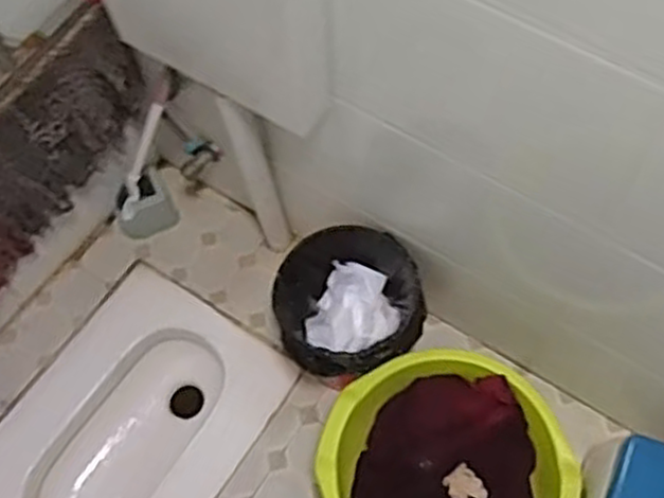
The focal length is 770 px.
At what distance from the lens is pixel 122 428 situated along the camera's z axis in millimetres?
1635

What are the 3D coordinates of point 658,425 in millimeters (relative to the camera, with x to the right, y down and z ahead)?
(605, 326, 1408)

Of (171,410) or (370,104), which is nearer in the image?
(370,104)

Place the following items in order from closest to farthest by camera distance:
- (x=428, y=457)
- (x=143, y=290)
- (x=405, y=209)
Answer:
(x=428, y=457), (x=405, y=209), (x=143, y=290)

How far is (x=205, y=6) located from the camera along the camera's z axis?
99.7 cm

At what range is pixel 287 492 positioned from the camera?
143.3 centimetres

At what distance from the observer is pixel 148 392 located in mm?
1665

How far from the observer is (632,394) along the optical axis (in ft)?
4.659

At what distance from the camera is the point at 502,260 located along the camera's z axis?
58.43 inches

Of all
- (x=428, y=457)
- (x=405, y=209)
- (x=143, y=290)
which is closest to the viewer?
(x=428, y=457)

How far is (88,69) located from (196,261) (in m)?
0.502

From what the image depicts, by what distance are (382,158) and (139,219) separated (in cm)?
57.3

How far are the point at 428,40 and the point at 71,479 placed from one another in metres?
1.092

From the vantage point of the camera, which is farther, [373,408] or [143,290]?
[143,290]

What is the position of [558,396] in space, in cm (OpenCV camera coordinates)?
(43.4, 28.1, 146.3)

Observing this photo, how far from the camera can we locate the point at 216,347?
5.264ft

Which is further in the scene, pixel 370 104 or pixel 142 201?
pixel 142 201

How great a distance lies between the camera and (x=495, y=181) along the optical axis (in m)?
1.445

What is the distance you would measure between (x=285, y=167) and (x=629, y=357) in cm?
72.7

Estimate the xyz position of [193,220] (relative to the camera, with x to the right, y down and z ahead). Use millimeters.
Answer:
(-300, -63, 1718)

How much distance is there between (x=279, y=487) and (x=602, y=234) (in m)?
0.752

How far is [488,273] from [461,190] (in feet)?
0.573

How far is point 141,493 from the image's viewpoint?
1.653 metres
